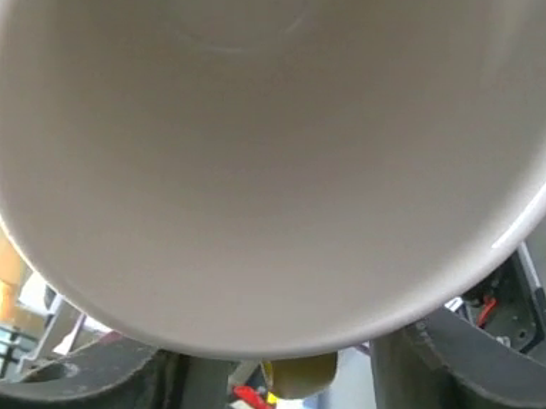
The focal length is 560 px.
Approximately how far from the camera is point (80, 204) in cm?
8.5

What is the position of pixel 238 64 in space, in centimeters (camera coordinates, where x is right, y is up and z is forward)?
(-0.7, 3.0, 11.9)

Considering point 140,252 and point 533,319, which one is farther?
point 533,319

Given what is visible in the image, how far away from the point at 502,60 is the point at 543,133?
1.6 centimetres

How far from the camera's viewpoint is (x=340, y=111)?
11.0 centimetres

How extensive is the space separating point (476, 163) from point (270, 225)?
0.036 meters

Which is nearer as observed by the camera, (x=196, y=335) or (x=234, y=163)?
(x=196, y=335)

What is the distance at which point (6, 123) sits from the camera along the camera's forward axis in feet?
0.235

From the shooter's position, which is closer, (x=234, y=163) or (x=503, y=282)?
(x=234, y=163)

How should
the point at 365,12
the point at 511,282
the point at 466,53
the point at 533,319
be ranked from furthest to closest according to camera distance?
1. the point at 511,282
2. the point at 533,319
3. the point at 365,12
4. the point at 466,53

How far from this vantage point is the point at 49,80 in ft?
0.266

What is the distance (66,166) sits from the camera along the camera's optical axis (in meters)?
0.085

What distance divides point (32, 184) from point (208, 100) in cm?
4.6

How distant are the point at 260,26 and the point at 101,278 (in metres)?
0.066

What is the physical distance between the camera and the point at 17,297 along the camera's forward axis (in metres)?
4.323

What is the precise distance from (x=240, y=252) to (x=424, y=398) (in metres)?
0.037

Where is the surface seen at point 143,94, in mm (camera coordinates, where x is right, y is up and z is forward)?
(-24, 20, 104)

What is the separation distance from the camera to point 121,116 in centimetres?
9.9

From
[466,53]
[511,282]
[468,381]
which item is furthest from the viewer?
[511,282]

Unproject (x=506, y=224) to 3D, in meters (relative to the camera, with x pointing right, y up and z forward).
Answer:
(0.034, -0.003, 0.078)

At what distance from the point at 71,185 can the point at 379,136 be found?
0.054 metres

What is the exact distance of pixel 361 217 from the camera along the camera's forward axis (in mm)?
95

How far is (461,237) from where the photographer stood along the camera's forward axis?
8.3 centimetres
